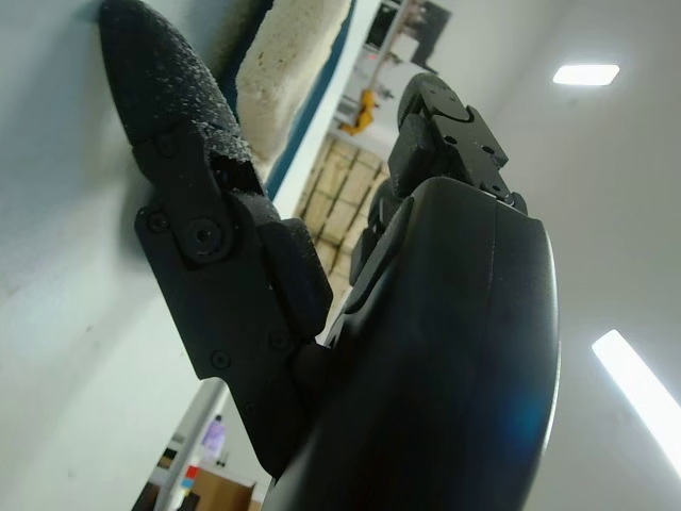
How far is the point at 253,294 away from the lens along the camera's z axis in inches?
2.87

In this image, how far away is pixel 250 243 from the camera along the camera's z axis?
7.3cm

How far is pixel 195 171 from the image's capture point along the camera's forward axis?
7.2cm
